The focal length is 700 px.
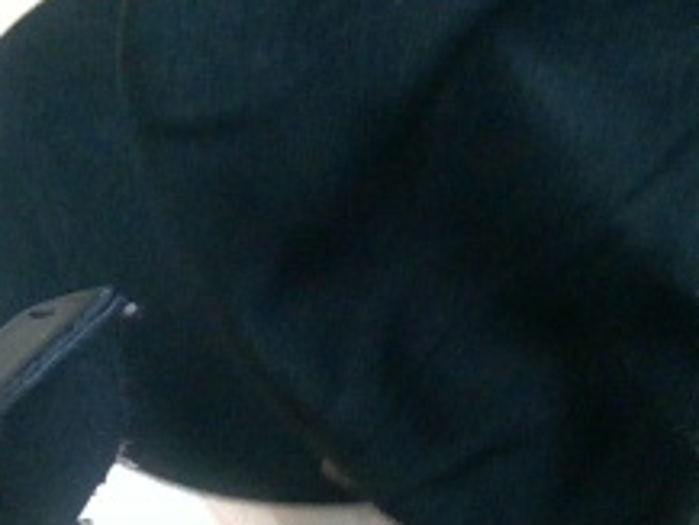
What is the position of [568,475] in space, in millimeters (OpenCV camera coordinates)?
(42, 41, 134)

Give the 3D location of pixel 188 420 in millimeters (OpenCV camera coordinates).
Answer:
(-40, 39, 172)

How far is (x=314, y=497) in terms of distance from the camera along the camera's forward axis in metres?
0.18

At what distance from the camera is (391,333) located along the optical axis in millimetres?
128

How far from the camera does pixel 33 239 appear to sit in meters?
0.17

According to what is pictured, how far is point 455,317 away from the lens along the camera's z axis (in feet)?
0.42

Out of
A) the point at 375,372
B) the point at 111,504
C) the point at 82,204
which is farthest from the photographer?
the point at 111,504

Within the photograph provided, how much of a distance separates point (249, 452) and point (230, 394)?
1.8 cm

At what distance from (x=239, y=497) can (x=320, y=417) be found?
7.0 centimetres

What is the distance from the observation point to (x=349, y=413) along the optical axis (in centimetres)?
12.8

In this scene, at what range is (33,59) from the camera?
0.17 metres

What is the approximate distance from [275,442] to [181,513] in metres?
0.04

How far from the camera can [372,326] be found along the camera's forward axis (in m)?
0.13

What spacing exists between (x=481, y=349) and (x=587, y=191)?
0.110 feet

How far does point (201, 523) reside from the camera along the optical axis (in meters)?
0.19

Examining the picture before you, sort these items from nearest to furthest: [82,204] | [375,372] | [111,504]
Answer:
1. [375,372]
2. [82,204]
3. [111,504]

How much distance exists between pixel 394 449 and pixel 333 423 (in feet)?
0.05

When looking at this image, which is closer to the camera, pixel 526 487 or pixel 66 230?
pixel 526 487

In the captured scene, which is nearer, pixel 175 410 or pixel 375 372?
pixel 375 372

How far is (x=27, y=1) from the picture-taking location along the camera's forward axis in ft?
0.72

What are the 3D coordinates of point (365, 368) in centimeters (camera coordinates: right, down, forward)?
(0.3, 1.9, 12.7)

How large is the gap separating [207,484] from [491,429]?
8.6cm

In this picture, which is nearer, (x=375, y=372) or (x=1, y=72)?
(x=375, y=372)
